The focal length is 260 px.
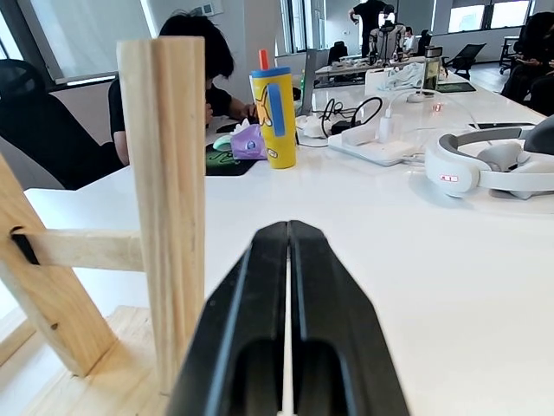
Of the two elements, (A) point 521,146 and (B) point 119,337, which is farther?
(A) point 521,146

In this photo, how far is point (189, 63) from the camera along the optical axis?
0.102 m

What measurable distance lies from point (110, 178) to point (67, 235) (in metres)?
0.650

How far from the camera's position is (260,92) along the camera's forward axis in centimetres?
54.3

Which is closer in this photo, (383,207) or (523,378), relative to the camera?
(523,378)

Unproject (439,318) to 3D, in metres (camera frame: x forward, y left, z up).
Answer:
(0.237, -0.142, -0.088)

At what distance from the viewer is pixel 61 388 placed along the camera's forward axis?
20.1 centimetres

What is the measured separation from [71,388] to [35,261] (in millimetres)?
108

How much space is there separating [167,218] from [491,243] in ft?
1.168

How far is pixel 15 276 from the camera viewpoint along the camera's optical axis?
160 mm

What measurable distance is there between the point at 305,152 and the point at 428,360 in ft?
1.866

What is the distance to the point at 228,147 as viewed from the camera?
2.594 ft

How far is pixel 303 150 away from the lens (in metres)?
0.712

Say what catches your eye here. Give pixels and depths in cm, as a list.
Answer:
- headset (493, 169): 35.5 cm
- yellow bottle (273, 116): 55.5 cm
- slanted leg (38, 289): 17.3 cm
- fitted crossbar (81, 250): 15.7 cm

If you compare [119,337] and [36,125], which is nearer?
[119,337]

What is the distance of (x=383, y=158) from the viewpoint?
1.820ft

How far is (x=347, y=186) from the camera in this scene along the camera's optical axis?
1.611 feet

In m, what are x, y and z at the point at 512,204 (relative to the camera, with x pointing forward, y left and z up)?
(0.375, -0.331, 0.023)
